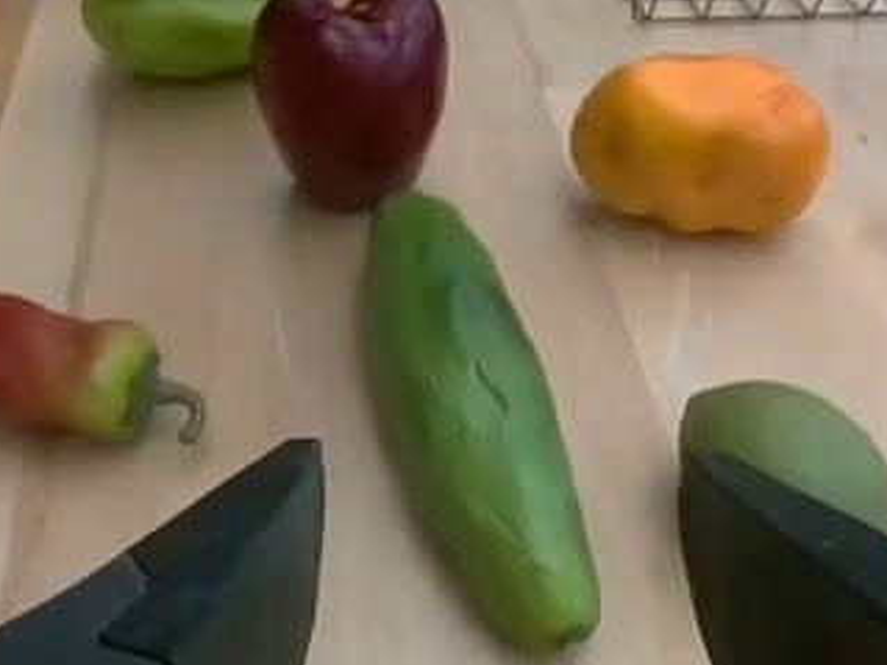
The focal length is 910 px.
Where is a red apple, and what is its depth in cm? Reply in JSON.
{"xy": [351, 31], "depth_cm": 29.5}
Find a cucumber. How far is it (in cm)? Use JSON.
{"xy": [457, 377], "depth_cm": 24.7}
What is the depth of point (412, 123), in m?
0.313
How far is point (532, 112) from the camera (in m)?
0.395
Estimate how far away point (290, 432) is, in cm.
27.9
